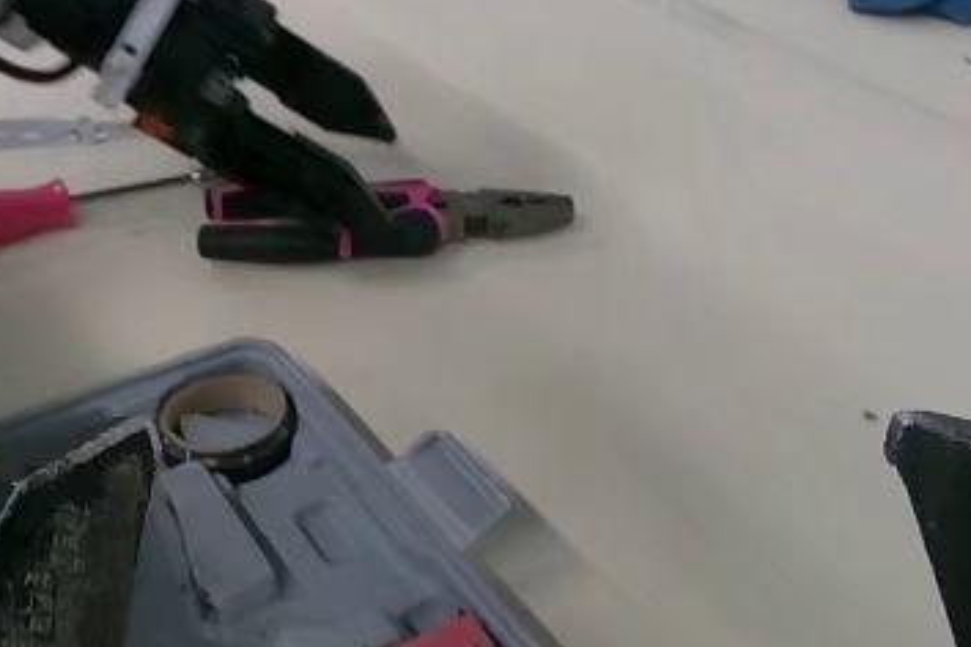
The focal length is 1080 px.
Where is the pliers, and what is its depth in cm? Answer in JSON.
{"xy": [259, 223], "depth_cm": 42.2}
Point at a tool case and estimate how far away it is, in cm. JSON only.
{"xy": [338, 557], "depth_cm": 29.5}
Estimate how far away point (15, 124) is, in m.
0.512
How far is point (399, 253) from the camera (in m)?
0.427
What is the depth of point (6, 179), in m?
0.481
